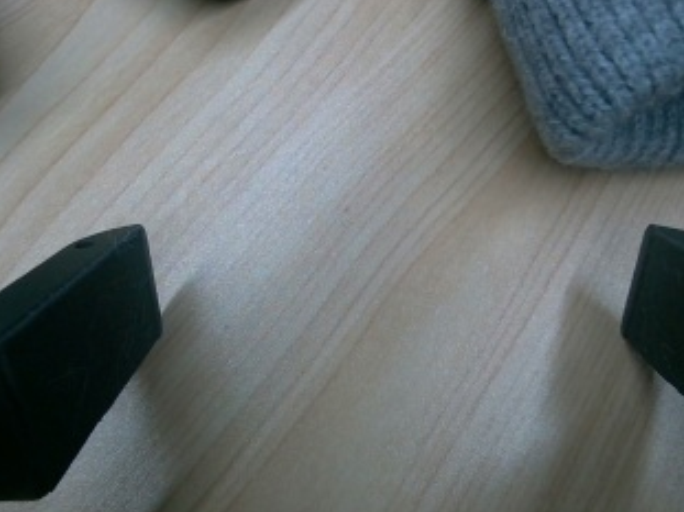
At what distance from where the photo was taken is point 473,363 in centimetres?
9.2

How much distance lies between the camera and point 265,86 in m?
0.119

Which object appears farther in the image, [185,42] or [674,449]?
[185,42]

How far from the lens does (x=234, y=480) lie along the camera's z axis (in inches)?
3.38

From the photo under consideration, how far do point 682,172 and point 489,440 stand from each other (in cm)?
7.7

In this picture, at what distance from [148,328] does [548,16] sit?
95 millimetres

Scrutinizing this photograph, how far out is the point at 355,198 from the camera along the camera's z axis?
0.350ft

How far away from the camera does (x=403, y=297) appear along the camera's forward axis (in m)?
0.098

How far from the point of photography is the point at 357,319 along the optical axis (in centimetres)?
9.6

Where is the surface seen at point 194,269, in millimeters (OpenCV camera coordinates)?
(-31, 3, 101)

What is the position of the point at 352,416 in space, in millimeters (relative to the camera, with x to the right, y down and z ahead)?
(2, 30, 90)

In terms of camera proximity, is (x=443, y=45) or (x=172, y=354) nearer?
(x=172, y=354)

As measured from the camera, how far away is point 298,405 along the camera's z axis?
0.297 ft

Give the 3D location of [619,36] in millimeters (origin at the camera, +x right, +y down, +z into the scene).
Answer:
(50, -40, 83)

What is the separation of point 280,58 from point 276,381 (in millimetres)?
81

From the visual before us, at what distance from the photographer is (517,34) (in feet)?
0.328

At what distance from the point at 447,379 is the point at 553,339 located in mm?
23

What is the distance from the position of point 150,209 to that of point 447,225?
6.5 centimetres

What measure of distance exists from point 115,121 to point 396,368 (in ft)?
0.288

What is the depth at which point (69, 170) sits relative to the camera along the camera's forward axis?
111 mm

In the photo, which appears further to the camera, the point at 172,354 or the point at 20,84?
the point at 20,84
